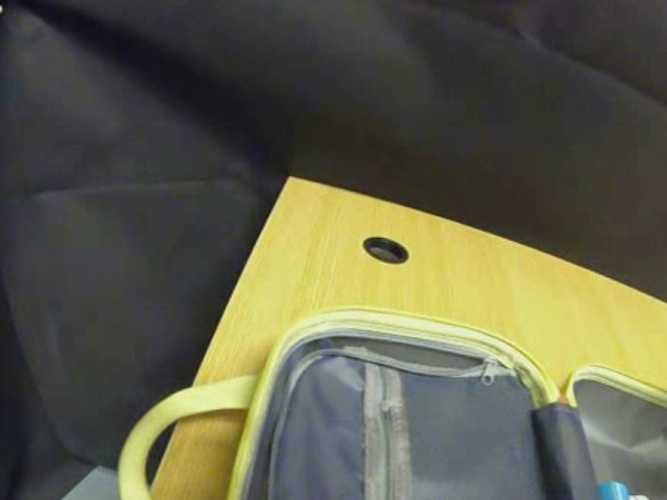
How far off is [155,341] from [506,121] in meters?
0.713

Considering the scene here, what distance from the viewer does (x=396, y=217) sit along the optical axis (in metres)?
0.691

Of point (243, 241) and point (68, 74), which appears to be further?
point (243, 241)

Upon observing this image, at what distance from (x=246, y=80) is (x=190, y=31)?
4.14 inches

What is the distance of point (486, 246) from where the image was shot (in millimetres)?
691

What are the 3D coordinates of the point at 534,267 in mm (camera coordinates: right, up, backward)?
(293, -16, -680)

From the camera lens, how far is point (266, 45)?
56.1 centimetres

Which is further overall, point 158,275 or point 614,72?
point 158,275

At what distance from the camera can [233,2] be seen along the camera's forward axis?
52.0 cm

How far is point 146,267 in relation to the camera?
2.498 feet

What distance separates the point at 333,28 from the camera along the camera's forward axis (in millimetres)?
541

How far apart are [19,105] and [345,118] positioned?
1.449ft

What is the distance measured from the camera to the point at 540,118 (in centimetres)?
57.8

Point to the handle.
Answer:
(138, 470)

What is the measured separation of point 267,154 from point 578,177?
428 millimetres

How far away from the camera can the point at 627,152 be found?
1.886 ft

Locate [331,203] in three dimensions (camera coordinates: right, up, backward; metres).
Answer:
(-0.001, 0.074, -0.672)
